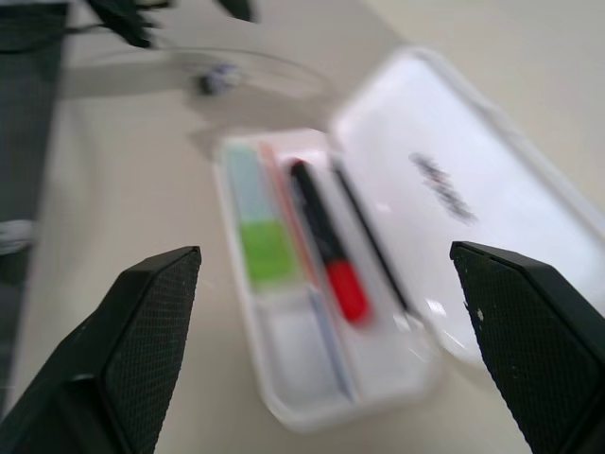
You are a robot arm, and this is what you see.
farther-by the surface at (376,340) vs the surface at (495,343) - 0.125 m.
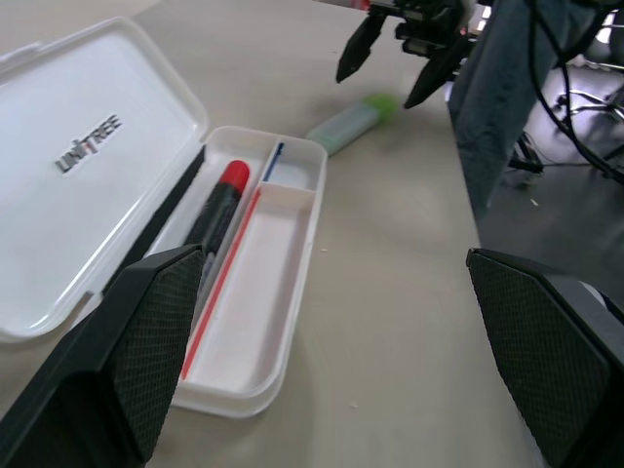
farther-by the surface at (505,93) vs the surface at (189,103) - 0.598 m.
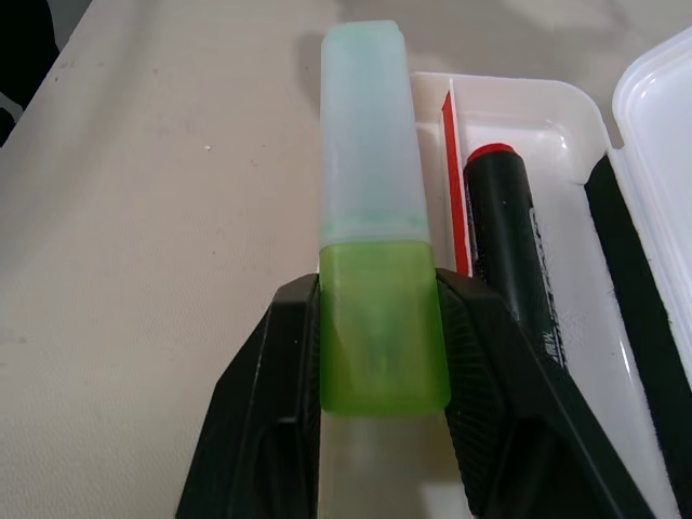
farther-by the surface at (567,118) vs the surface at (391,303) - 0.077 m.
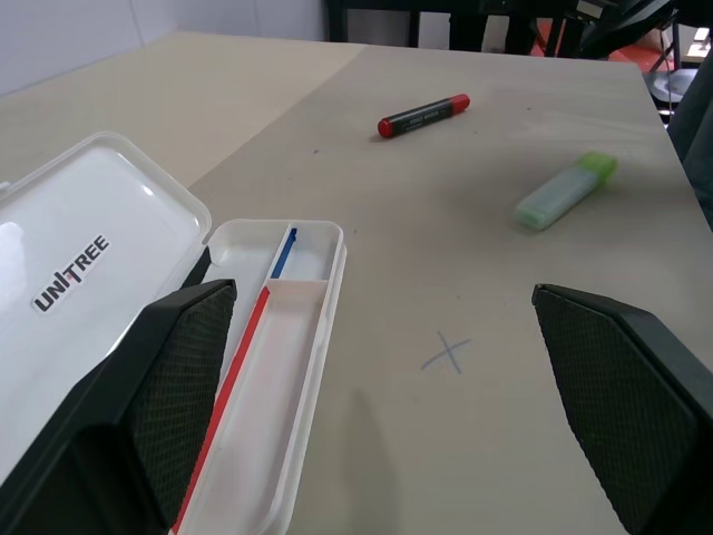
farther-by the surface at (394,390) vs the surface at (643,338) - 0.126 m.
